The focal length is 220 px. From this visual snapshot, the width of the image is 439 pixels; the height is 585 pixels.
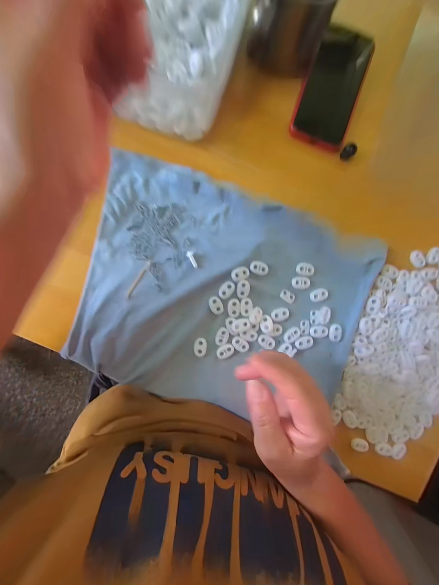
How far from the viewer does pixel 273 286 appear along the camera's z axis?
0.273m

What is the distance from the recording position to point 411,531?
0.325 meters

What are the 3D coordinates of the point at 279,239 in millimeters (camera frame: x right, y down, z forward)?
(73, -63, 269)

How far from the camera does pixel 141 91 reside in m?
0.235

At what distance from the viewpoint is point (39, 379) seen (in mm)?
801

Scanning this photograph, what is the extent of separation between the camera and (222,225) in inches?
10.57

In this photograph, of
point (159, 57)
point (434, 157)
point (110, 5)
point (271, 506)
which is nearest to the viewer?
point (110, 5)

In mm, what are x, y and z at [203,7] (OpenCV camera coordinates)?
(-15, -279, 219)

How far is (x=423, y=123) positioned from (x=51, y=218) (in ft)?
1.632

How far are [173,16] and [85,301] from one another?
0.304m

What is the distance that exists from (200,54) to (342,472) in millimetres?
502

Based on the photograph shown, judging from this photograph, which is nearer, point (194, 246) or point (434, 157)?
point (194, 246)

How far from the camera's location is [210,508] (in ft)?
0.563

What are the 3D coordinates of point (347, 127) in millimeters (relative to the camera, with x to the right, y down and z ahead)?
(156, -201, 271)

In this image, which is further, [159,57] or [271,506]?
[159,57]

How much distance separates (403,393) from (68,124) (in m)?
0.420

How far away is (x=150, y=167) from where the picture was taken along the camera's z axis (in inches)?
10.19

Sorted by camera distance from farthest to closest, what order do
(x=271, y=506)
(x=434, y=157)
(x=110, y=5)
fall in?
(x=434, y=157) → (x=271, y=506) → (x=110, y=5)

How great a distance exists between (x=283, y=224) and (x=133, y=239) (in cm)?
17.7

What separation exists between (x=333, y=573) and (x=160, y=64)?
477 millimetres

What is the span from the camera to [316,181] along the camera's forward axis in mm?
272

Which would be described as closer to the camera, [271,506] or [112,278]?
[271,506]

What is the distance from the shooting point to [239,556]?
0.160 m
